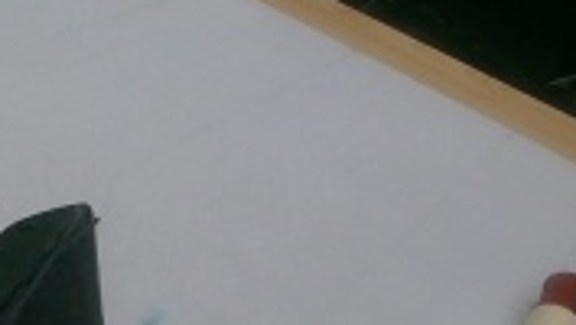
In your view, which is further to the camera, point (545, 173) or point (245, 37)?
point (245, 37)

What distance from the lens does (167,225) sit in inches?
12.21

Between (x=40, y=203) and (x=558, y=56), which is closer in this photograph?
(x=40, y=203)

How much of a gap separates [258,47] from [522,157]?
0.583 feet

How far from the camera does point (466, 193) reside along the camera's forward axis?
37.7 centimetres

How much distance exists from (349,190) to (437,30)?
1742 mm

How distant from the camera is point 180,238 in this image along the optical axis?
30.5cm

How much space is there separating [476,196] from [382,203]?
5.7cm

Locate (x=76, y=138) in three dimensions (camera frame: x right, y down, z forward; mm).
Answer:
(-103, -11, 348)

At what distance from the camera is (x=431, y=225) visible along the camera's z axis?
34.8cm

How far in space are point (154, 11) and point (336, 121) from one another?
0.15 meters

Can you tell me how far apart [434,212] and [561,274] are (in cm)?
7.3

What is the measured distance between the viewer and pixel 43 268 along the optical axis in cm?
8.0

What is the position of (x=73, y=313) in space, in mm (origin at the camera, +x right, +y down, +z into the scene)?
(-27, 19, 86)

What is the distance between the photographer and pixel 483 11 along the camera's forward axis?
1891 mm

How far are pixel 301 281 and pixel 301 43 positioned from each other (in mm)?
220

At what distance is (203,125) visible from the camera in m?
0.38

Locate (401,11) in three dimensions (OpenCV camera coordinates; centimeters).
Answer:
(32.1, -42.1, 203.9)

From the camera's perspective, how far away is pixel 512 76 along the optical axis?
6.150 ft

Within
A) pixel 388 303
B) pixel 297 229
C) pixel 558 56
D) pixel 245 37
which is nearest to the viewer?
pixel 388 303

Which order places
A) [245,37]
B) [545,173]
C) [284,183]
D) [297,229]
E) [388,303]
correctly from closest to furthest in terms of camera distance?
[388,303] < [297,229] < [284,183] < [545,173] < [245,37]

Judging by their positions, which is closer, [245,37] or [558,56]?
[245,37]

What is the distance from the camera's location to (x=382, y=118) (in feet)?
1.38
